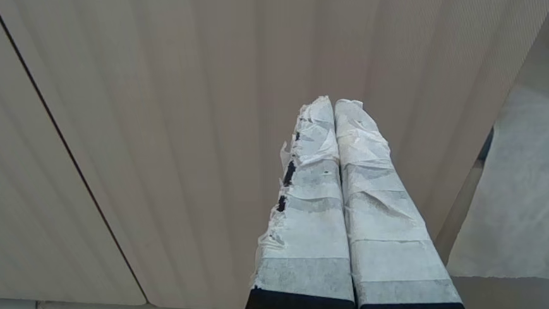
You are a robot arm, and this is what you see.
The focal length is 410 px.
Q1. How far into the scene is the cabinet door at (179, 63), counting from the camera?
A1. 13.1 inches

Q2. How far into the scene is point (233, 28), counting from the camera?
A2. 12.0 inches

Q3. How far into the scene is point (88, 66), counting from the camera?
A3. 13.4 inches

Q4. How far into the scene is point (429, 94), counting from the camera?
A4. 13.3 inches

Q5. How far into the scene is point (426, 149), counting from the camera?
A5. 15.2 inches

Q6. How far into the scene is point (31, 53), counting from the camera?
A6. 13.2 inches

